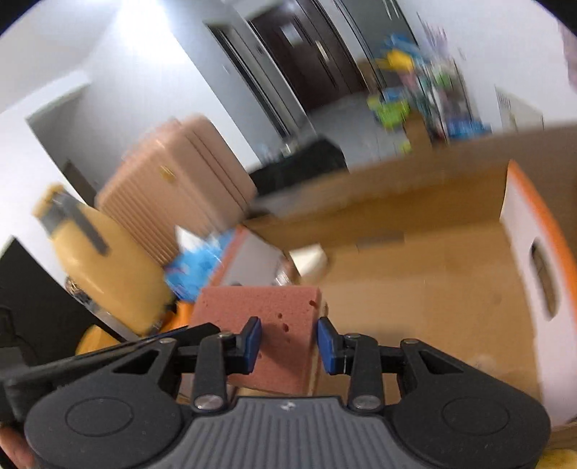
Which is closer to the camera if you compare pixel (453, 291) and pixel (192, 82)? Answer in a sentence.
Answer: Depth-wise, of pixel (453, 291) and pixel (192, 82), the nearer is pixel (453, 291).
Need the camera-distance difference: the sponge at (267, 314) minus pixel (261, 373). Measure in millimetres. Answer in a sentence.
Answer: The offset in depth of the sponge at (267, 314) relative to pixel (261, 373) is 20 millimeters.
Distance of pixel (336, 178) from the lens? Measure in millimetres. Answer in a sentence.
Answer: In camera coordinates, pixel (336, 178) has a depth of 465 millimeters.
distance camera pixel (274, 153)
Measure in millimetres. Answer in a sentence.
Answer: Seen from the camera, pixel (274, 153) lies at a depth of 2981 millimeters.
Report the depth value at pixel (443, 103). Measure in millimetres. Answer in a sentence.
Answer: In this image, the depth of pixel (443, 103) is roughly 1338 millimeters.
At what distance from the camera does pixel (347, 42) appear? Measure in millimetres. Answer in a sentence.
Answer: Pixel (347, 42) has a depth from the camera of 3032 millimeters.
